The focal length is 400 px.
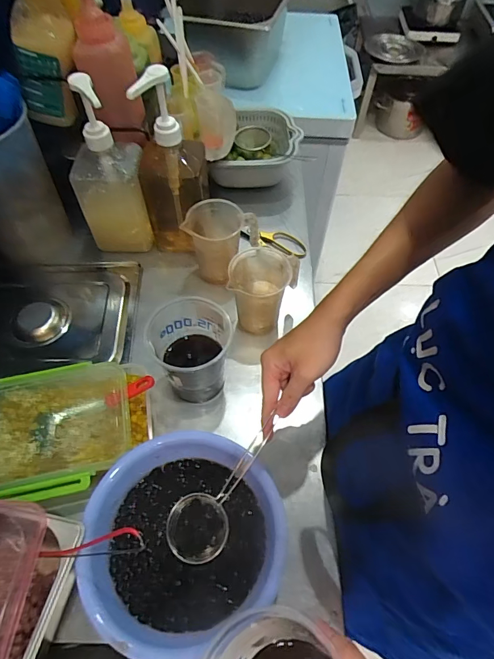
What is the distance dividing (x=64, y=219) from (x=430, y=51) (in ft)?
6.763

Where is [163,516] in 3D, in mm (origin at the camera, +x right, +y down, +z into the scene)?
(-102, 228, 489)

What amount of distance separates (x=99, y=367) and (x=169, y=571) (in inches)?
10.62

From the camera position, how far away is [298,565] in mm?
494

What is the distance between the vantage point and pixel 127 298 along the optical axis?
713 millimetres

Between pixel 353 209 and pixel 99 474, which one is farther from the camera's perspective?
pixel 353 209

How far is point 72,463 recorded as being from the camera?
1.612 ft

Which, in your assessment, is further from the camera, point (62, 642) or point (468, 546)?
point (62, 642)

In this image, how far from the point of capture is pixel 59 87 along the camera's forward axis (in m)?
0.631

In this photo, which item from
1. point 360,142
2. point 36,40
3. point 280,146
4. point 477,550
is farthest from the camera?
point 360,142

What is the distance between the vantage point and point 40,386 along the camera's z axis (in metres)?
0.532

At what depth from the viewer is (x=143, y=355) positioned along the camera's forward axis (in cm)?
63.0

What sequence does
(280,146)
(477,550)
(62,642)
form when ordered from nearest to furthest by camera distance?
(477,550) < (62,642) < (280,146)

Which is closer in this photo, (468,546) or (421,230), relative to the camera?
(468,546)

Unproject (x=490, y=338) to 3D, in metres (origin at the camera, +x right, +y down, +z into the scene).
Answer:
(0.157, 0.006, 0.258)

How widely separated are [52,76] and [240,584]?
2.478ft

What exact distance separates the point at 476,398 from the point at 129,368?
452 millimetres

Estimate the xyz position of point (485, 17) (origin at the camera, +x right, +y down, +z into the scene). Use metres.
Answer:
(1.201, -1.569, 2.012)

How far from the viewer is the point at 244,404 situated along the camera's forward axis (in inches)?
25.19

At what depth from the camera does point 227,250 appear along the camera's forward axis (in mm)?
646

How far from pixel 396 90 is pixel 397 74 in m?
0.088

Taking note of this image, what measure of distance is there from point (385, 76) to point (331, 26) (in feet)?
3.185

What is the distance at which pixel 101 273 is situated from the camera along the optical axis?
736mm
